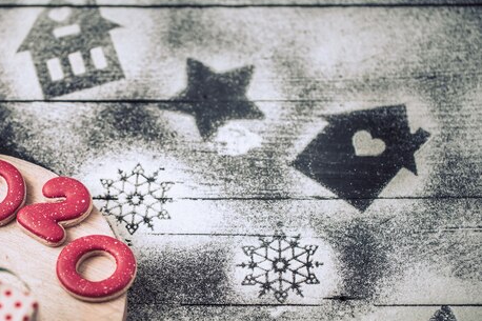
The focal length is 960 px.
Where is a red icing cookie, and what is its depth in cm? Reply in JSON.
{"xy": [96, 286], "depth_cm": 65.7}
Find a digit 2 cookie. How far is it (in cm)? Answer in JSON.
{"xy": [56, 211], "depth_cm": 67.7}
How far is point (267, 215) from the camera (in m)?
0.767
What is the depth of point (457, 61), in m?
0.837
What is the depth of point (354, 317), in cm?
72.6
